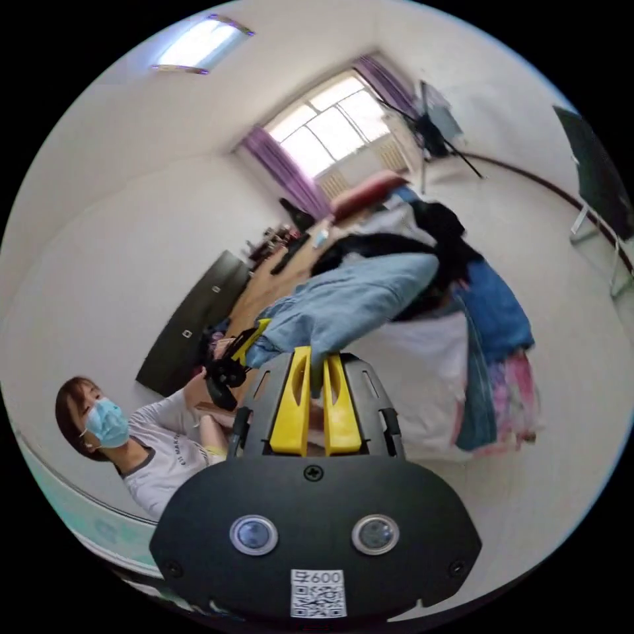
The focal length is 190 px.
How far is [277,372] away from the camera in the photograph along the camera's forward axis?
0.09 metres

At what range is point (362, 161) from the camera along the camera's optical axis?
8.299 feet

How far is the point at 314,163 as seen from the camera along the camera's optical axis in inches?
108.64

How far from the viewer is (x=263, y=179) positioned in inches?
115.34

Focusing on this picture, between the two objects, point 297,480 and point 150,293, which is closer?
point 297,480

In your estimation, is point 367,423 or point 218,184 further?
point 218,184

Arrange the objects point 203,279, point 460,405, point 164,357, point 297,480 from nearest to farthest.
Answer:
point 297,480 → point 460,405 → point 164,357 → point 203,279

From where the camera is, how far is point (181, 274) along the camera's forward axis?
166.2 cm

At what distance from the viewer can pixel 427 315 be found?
1.556ft

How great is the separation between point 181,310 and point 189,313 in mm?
96

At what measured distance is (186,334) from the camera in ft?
5.11

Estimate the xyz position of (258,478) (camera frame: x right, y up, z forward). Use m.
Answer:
(-0.017, -0.043, 0.042)

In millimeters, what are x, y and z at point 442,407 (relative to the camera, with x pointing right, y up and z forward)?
(262, -165, 321)

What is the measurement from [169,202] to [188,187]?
0.46m

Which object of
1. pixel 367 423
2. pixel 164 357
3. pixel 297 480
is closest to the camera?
pixel 297 480

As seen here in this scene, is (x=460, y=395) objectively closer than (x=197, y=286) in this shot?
Yes

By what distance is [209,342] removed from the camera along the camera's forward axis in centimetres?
149.1

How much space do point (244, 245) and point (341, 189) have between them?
2.16 meters

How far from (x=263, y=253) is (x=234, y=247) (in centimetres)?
42.6

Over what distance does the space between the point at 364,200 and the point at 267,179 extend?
2966 millimetres

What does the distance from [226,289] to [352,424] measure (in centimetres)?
227.9

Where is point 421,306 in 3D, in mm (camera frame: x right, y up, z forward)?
(316, 66, 516)

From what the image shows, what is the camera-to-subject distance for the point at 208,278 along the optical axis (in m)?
1.88
